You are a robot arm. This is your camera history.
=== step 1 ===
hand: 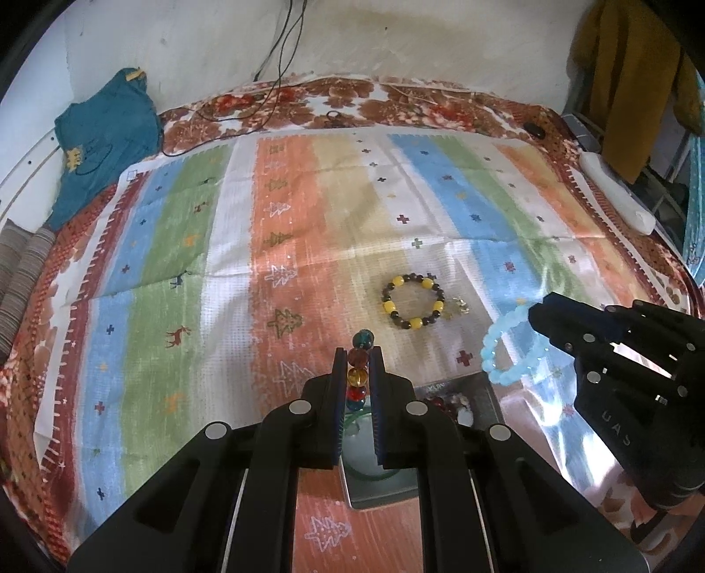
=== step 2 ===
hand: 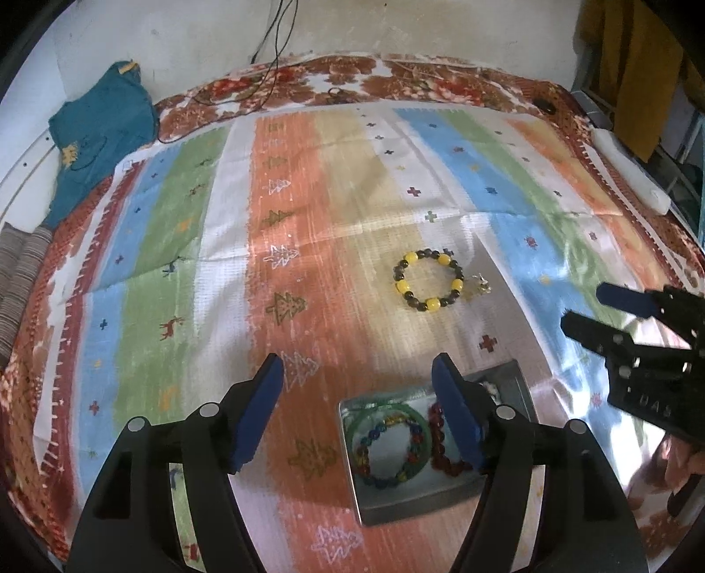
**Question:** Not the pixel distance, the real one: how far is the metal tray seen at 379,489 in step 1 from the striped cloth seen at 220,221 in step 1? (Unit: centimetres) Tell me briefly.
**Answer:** ~42.0 cm

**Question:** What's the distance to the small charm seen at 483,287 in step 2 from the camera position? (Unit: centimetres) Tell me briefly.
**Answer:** Looks like 28.3 cm.

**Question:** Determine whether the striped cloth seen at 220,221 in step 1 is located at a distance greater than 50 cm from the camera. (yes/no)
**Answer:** No

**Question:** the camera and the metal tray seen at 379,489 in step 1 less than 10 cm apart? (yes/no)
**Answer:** No

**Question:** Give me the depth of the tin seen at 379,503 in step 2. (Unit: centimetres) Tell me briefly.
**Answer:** Roughly 16.9 cm from the viewpoint.

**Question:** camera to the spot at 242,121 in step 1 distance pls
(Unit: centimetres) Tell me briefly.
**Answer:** It's about 59.6 cm away.

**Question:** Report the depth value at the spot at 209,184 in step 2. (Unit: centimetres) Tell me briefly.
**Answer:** The spot at 209,184 in step 2 sits about 36.9 cm away.

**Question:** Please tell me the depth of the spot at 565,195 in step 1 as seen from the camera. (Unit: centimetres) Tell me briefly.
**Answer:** Approximately 56.0 cm.

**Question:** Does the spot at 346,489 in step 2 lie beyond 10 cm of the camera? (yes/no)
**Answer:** Yes

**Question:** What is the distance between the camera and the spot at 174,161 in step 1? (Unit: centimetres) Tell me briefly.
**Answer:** 50.0 cm from the camera.

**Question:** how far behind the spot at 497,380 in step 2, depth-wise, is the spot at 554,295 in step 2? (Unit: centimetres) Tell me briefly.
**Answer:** The spot at 554,295 in step 2 sits 9.3 cm further back.

